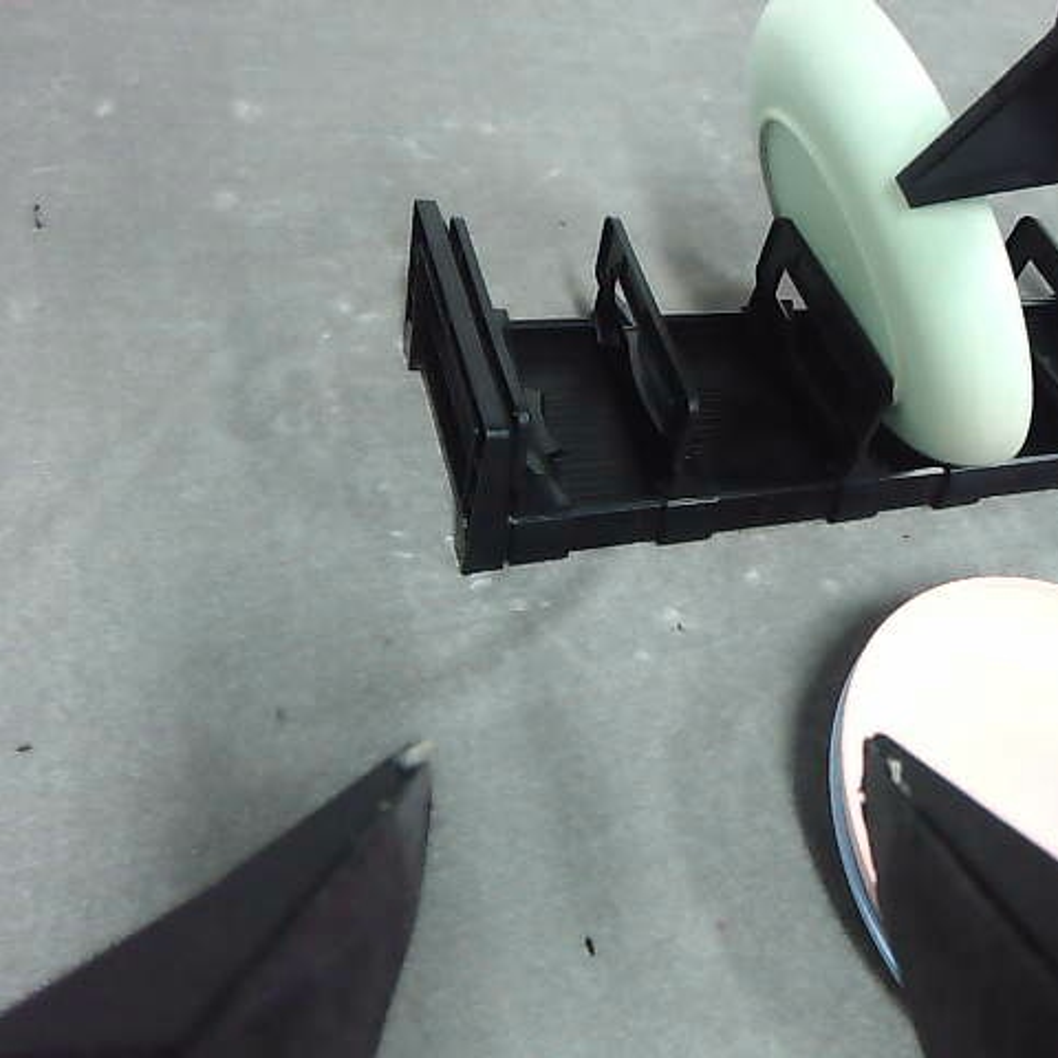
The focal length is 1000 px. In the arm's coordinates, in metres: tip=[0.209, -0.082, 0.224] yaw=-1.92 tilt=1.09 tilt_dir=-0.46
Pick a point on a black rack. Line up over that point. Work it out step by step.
Black rack: pixel (629, 424)
Where the gripper would land: below the image
Error right in the image ≈ 0.029 m
Error up in the image ≈ 0.259 m
Image right, in the arm's axes = (cos(yaw), sin(yaw)) = (cos(-1.92), sin(-1.92)) = (-0.342, -0.940)
Image up, in the arm's axes = (-sin(yaw), cos(yaw)) = (0.940, -0.342)
Move = error right * image right + error up * image up = 0.029 * (-0.342, -0.940) + 0.259 * (0.940, -0.342) = (0.234, -0.116) m
New position = tip + move = (0.209, -0.082) + (0.234, -0.116) = (0.443, -0.198) m
Distance to move = sqrt(0.234^2 + (-0.116)^2) = 0.261 m
Already lined up (within 0.02 m)? 0.261 >= 0.02, so no
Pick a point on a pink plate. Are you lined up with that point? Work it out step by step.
Pink plate: pixel (1041, 695)
Where the gripper would land: below the image
Error right in the image ≈ 0.202 m
Error up in the image ≈ 0.156 m
Image right, in the arm's axes = (cos(yaw), sin(yaw)) = (cos(-1.92), sin(-1.92)) = (-0.342, -0.940)
Image up, in the arm's axes = (-sin(yaw), cos(yaw)) = (0.940, -0.342)
Move = error right * image right + error up * image up = 0.202 * (-0.342, -0.940) + 0.156 * (0.940, -0.342) = (0.078, -0.243) m
New position = tip + move = (0.209, -0.082) + (0.078, -0.243) = (0.287, -0.325) m
Distance to move = sqrt(0.078^2 + (-0.243)^2) = 0.255 m
Lined up (within 0.02 m)? 0.255 >= 0.02, so no
